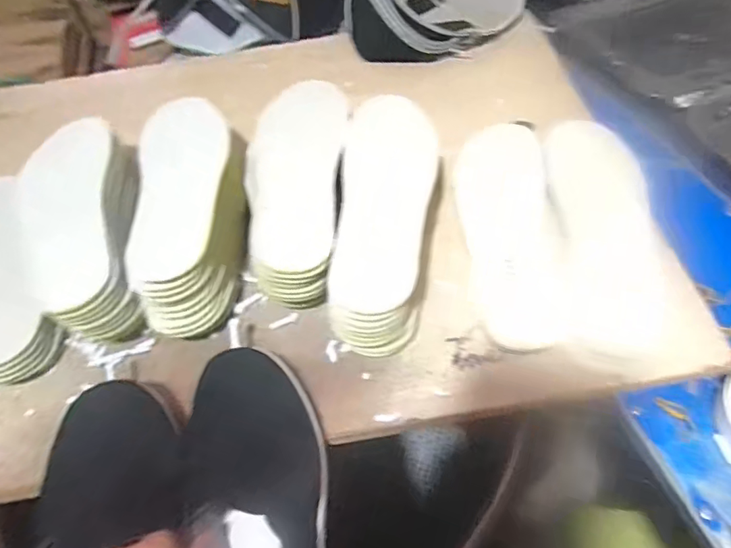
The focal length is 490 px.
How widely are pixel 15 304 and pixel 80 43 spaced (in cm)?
81.1

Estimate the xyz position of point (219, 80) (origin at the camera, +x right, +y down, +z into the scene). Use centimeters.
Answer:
(-19.6, -26.1, 68.6)

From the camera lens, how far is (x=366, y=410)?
0.400m

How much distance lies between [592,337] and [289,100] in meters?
0.388

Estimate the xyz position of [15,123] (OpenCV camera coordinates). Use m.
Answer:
(-0.520, -0.226, 0.784)

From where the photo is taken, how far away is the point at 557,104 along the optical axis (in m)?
0.671

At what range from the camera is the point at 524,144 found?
505 mm

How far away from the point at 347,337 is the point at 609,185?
28.9cm

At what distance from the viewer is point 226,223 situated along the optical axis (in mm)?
469

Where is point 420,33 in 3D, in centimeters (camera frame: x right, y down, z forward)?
(7.2, -30.9, 63.1)

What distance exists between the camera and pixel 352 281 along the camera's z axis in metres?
0.392

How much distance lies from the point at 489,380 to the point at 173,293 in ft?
0.870

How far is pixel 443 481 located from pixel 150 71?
2.747 ft

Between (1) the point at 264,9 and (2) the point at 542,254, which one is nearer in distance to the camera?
(2) the point at 542,254

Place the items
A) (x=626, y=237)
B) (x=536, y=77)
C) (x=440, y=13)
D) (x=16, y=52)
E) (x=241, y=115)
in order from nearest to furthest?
(x=626, y=237), (x=241, y=115), (x=536, y=77), (x=440, y=13), (x=16, y=52)

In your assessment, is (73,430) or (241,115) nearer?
(73,430)

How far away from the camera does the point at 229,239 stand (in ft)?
1.576

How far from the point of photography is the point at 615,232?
0.433 metres

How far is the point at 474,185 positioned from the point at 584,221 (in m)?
0.107

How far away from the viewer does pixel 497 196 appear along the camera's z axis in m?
0.460

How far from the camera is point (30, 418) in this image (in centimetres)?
44.4

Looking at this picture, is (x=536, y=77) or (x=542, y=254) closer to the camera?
(x=542, y=254)

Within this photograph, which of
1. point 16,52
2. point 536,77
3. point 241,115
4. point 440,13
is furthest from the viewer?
point 16,52
